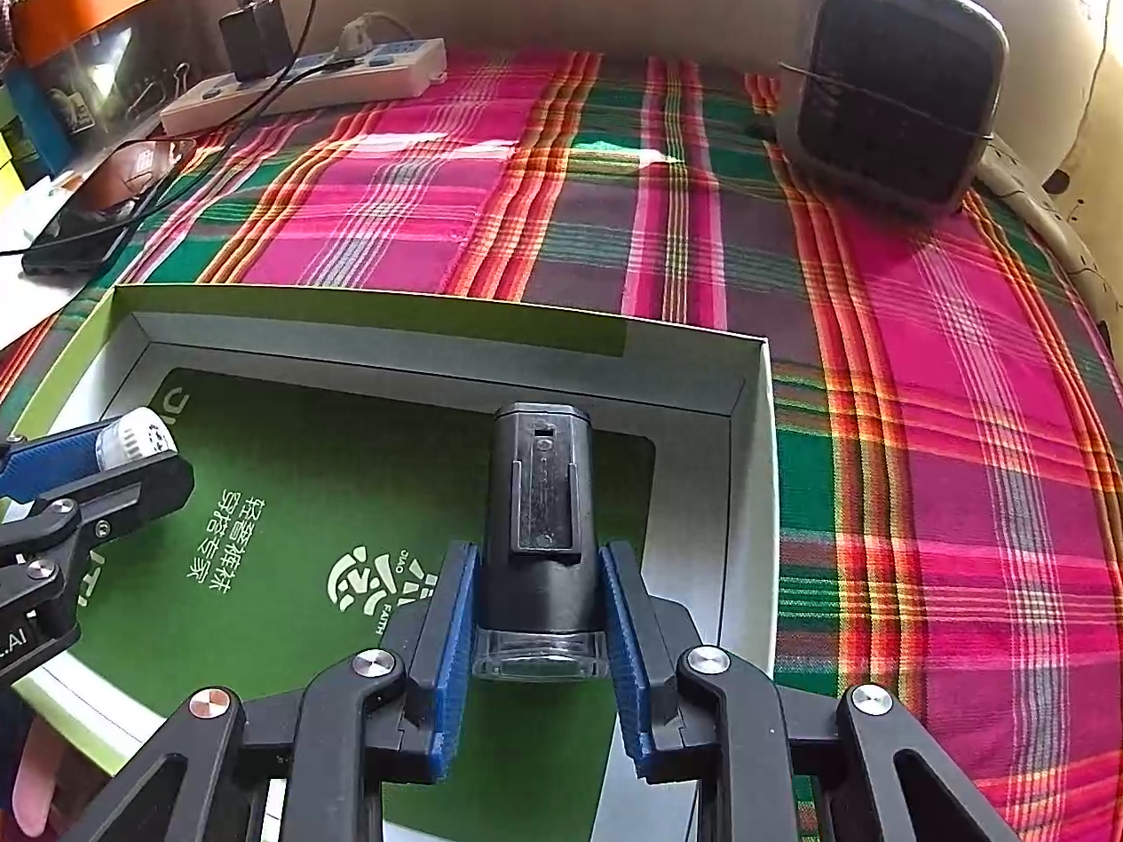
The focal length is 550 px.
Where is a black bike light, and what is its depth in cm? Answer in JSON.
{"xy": [538, 592], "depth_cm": 10.7}
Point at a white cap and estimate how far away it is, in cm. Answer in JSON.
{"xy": [138, 436], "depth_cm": 13.6}
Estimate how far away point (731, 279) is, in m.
0.200
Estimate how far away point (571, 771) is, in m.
0.107
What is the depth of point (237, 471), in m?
0.156
